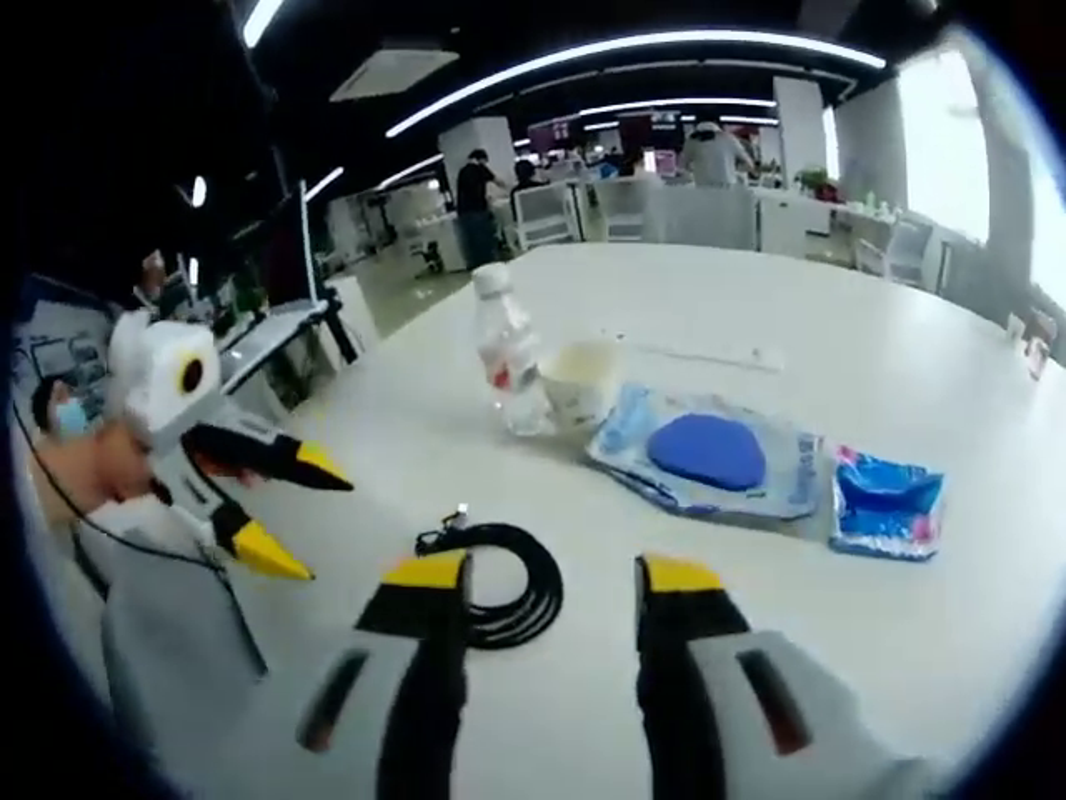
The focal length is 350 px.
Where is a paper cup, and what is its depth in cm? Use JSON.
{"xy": [578, 374], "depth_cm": 30.2}
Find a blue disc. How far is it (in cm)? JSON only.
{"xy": [705, 449], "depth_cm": 28.8}
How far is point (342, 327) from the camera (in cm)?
71.2
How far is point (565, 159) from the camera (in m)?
2.89
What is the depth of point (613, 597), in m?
0.22
